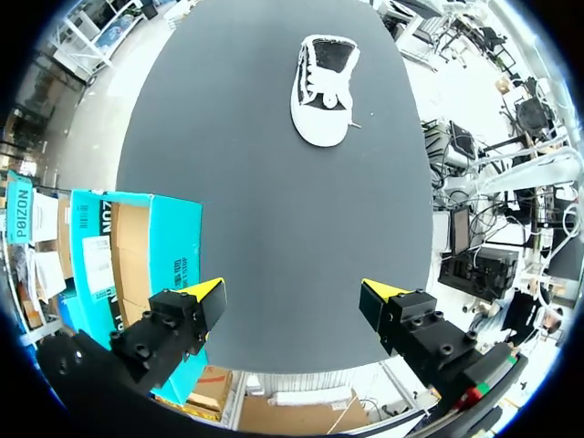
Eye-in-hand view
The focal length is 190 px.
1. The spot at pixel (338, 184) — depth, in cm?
Around 31.9 cm.
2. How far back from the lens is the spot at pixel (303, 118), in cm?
It's roughly 28.6 cm from the lens.
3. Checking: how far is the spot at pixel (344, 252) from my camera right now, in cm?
Around 31.7 cm.
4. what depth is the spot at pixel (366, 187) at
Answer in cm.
Its depth is about 32.1 cm.
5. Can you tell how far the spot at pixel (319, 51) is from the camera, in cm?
Around 21.9 cm.
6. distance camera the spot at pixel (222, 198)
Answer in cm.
About 30.9 cm.
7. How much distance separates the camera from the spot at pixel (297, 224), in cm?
I'd estimate 31.4 cm.
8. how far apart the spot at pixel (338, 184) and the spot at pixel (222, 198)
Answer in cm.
The distance is about 19.9 cm.
